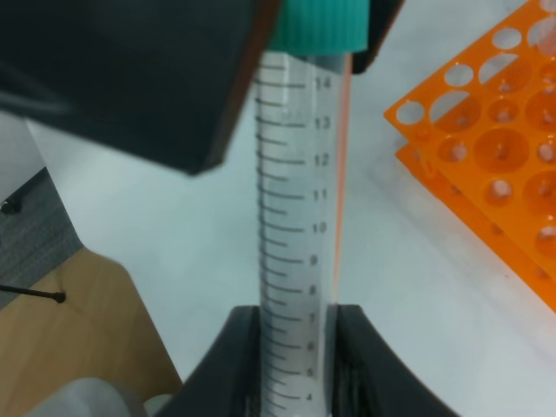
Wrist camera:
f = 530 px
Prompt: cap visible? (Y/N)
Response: Y

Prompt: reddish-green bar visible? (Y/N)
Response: N

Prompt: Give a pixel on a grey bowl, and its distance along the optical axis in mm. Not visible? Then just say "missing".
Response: missing

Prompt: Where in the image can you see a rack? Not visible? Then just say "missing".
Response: (495,148)

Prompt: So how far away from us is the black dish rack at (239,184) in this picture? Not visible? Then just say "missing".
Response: missing

